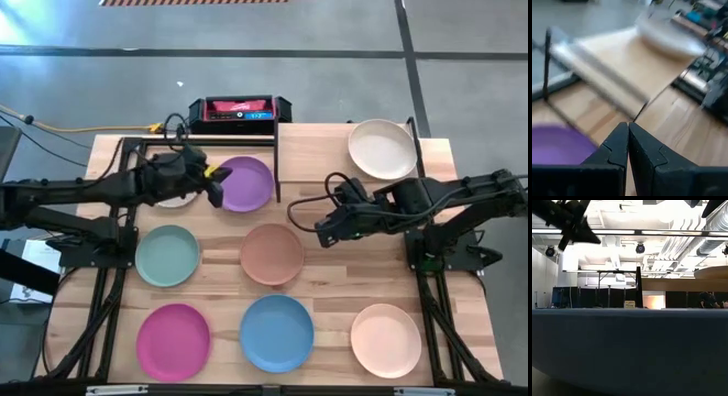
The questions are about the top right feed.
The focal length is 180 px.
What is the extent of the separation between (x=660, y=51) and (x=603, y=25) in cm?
289.0

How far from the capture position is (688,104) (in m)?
0.61

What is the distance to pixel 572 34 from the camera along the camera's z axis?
2441mm

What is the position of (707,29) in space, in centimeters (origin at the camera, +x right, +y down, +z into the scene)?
(67.9, -60.7, 163.0)

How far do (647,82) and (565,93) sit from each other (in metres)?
0.22

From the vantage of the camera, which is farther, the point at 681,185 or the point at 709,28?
the point at 709,28

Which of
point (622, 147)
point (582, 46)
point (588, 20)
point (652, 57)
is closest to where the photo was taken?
point (622, 147)

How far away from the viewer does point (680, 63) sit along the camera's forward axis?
1.491 ft

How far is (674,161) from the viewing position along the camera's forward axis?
0.205ft

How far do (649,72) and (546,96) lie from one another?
0.24 m

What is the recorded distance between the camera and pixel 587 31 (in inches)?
105.36

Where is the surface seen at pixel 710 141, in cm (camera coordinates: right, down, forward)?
(22.5, 12.4, 51.6)

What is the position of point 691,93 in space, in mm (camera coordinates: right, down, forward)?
(215, -14, 647)

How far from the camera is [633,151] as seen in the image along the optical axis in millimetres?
88

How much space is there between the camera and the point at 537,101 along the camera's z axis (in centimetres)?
38.4

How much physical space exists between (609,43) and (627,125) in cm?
32.4

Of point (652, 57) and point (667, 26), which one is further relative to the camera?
point (667, 26)

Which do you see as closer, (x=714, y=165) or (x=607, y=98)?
(x=607, y=98)

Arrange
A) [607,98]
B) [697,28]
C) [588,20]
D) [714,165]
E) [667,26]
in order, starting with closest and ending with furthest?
[607,98] < [714,165] < [667,26] < [697,28] < [588,20]

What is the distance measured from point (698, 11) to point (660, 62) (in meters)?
1.86

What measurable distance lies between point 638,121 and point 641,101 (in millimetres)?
190

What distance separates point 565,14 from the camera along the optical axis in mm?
2838

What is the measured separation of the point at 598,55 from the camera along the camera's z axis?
0.34m
